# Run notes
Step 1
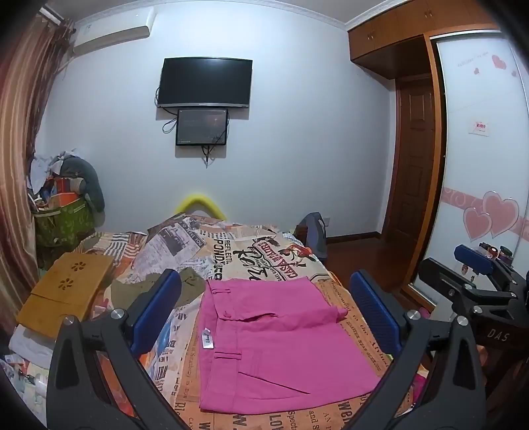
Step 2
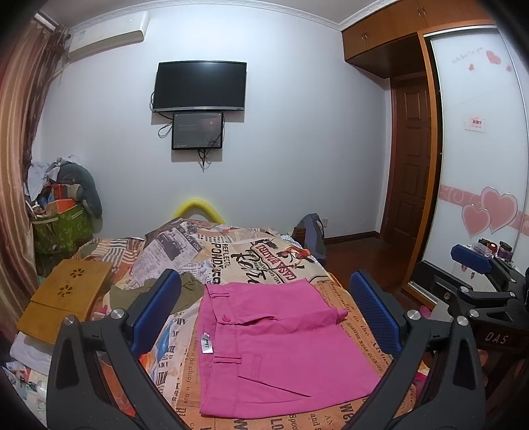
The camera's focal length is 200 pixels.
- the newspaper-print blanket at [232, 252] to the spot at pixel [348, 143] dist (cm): 171
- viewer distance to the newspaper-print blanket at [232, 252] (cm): 82
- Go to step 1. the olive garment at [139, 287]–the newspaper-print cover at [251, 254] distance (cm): 44
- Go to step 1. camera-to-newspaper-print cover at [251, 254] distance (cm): 79
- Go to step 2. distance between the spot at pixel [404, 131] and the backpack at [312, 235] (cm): 158
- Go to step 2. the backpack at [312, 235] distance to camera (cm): 176
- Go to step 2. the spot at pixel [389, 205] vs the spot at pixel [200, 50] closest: spot at pixel [200, 50]
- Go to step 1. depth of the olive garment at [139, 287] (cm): 54
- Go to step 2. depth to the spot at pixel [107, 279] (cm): 62
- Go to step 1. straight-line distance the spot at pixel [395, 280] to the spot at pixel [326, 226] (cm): 92
